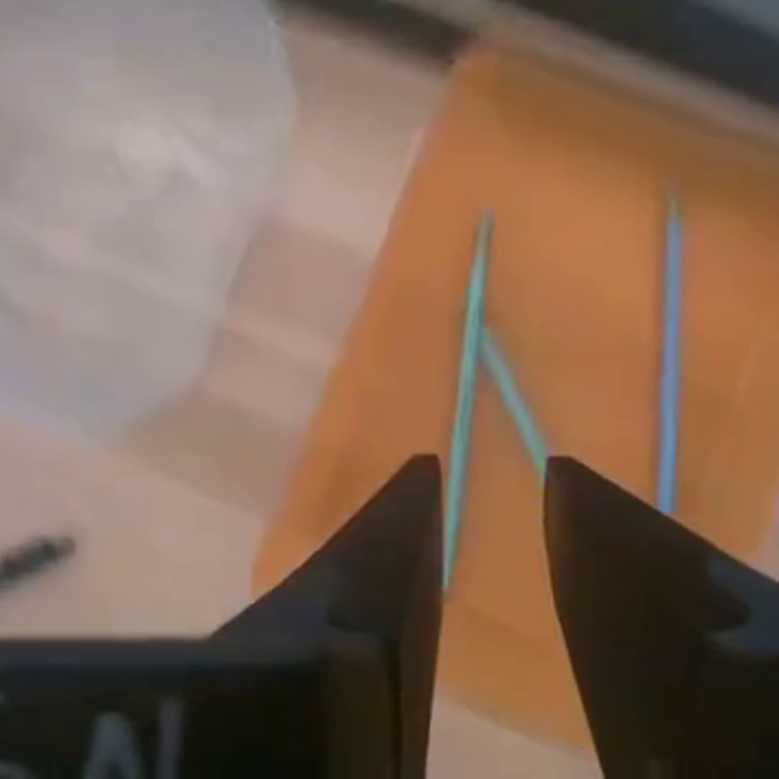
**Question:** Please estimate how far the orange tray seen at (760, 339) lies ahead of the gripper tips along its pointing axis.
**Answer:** 22.9 cm.

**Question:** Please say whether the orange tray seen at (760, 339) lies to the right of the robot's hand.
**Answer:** Yes.

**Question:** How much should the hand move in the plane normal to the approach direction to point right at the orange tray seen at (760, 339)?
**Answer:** Right: 14.9 cm and down: 4.5 cm.

